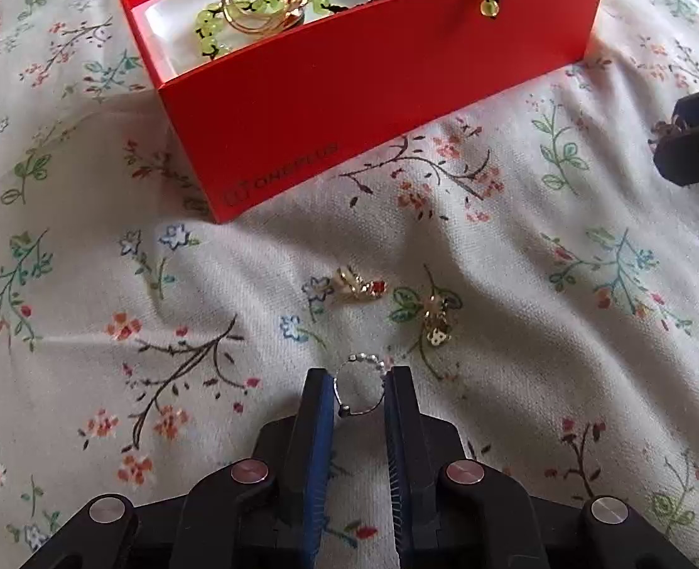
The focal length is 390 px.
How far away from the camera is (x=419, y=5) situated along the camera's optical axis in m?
0.115

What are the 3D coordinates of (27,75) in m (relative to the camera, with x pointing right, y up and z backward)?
(-0.180, 0.111, -0.189)

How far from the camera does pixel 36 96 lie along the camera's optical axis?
0.595 ft

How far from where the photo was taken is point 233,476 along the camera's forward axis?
0.253 ft

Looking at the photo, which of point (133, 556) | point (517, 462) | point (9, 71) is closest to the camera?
point (133, 556)

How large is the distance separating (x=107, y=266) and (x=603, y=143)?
0.189 meters

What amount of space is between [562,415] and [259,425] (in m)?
0.083

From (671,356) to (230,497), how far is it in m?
0.129

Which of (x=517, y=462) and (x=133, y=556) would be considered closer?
(x=133, y=556)

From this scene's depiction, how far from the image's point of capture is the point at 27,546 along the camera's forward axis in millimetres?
102

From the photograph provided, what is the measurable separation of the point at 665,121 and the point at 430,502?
0.184 m

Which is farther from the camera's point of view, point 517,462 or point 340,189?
point 340,189

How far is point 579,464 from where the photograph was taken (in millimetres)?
108

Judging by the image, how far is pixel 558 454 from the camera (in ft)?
0.365

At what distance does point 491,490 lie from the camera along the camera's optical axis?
0.073 metres

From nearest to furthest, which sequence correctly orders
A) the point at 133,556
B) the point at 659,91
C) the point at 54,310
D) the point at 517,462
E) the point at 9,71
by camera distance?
1. the point at 133,556
2. the point at 517,462
3. the point at 54,310
4. the point at 659,91
5. the point at 9,71

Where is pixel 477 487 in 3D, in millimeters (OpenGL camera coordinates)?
(22, -36, -74)

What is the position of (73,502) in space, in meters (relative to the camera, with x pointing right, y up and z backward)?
(-0.083, -0.067, -0.109)

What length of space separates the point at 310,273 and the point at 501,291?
0.058m

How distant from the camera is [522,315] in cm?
12.9

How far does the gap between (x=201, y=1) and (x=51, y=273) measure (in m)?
0.118

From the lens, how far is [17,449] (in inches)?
4.54

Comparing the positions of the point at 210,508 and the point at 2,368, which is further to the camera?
the point at 2,368
